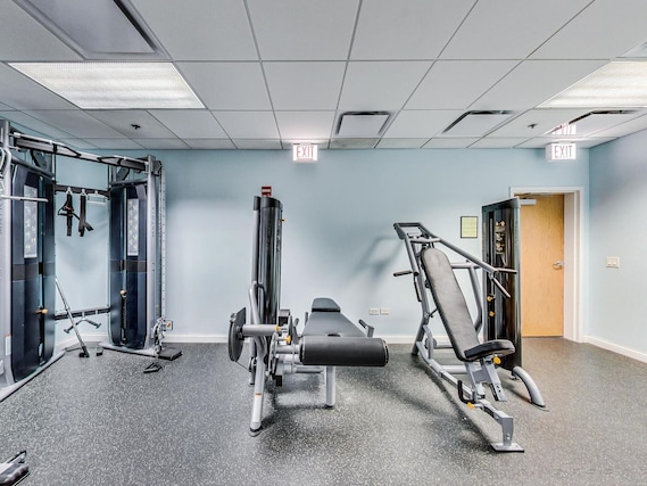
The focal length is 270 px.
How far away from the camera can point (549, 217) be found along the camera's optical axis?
4107 mm

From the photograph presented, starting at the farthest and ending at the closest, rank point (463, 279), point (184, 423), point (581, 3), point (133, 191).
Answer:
point (463, 279), point (133, 191), point (184, 423), point (581, 3)

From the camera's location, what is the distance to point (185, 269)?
142 inches

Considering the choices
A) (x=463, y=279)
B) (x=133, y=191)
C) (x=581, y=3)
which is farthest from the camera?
(x=463, y=279)

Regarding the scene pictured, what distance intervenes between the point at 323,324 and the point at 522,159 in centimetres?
359

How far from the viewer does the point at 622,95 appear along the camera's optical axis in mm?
2569

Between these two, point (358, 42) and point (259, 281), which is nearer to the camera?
point (358, 42)

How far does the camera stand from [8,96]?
2.23m

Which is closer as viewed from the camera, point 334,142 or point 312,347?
point 312,347

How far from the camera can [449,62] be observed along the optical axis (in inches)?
78.8

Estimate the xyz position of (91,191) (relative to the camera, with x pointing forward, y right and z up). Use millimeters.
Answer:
(2980, -2693, 593)

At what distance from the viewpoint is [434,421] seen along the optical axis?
2.14 meters

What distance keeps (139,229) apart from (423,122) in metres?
3.46

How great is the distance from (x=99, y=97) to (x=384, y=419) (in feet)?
12.0

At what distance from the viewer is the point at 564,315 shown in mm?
4045

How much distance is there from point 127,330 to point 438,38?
4.14 metres

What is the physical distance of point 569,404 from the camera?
7.96 feet

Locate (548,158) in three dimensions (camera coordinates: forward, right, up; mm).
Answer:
(3624, 2821, 1063)

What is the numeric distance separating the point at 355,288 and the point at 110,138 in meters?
3.65

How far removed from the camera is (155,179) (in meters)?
3.16

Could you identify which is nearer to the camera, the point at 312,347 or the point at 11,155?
the point at 312,347

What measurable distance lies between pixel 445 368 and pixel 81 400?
328 centimetres

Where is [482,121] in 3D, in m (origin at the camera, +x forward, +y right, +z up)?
(2.99, 1.67, 1.29)
